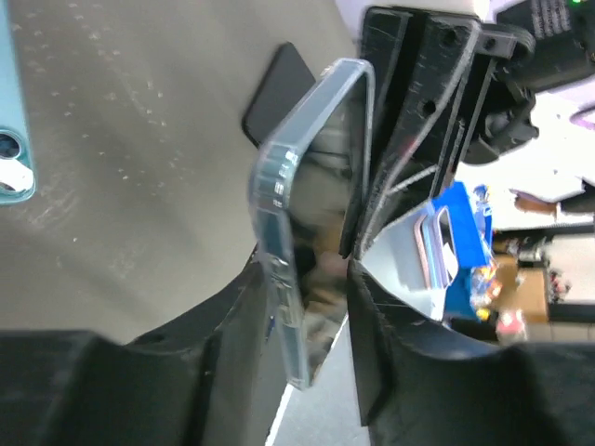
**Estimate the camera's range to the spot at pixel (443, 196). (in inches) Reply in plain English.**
The spot at pixel (443, 196) is at a depth of 33 in.

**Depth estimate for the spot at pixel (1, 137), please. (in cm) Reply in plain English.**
In camera coordinates, the spot at pixel (1, 137) has a depth of 19 cm.

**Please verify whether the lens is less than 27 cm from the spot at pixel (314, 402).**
no

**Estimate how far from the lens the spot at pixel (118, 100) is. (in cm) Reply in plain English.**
Relative to the camera, the spot at pixel (118, 100) sits at a depth of 26 cm.

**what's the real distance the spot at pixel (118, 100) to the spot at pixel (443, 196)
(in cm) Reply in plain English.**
The segment joining the spot at pixel (118, 100) and the spot at pixel (443, 196) has a length of 74 cm.

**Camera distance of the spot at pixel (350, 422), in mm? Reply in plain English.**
Looking through the camera, the spot at pixel (350, 422) is about 464 mm away.

